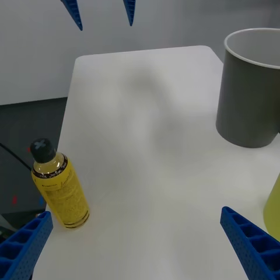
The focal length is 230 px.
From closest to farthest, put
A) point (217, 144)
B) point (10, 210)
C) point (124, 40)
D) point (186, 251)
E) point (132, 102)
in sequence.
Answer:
point (186, 251), point (217, 144), point (132, 102), point (10, 210), point (124, 40)

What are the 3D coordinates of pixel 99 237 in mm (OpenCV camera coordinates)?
(-77, 185, 427)

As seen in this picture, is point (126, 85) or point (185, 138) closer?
point (185, 138)

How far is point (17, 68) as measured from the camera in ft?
5.963

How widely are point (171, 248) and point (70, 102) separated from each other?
0.551m

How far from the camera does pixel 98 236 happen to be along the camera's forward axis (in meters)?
0.428

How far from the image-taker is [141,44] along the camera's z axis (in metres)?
1.863

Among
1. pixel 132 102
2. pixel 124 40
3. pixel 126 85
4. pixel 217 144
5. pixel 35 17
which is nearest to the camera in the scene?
pixel 217 144

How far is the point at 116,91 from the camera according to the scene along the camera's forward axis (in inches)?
31.49

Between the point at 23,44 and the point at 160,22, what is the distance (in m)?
1.043

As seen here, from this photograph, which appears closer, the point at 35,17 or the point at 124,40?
the point at 35,17

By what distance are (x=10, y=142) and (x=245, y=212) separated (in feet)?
5.714

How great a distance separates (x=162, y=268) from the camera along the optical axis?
387mm

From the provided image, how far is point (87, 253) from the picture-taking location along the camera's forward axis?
1.327ft

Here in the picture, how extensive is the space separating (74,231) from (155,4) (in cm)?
171.2

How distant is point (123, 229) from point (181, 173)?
187mm

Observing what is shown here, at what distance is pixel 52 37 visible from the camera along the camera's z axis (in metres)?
1.709

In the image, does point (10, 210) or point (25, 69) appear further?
point (25, 69)

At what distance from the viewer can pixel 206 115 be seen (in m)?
0.689

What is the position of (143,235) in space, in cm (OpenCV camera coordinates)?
(0.6, 18.3, 43.0)

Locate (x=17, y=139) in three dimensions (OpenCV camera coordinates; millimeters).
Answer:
(-937, -2, 1731)

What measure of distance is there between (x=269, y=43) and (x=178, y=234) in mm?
503

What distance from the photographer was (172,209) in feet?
1.539
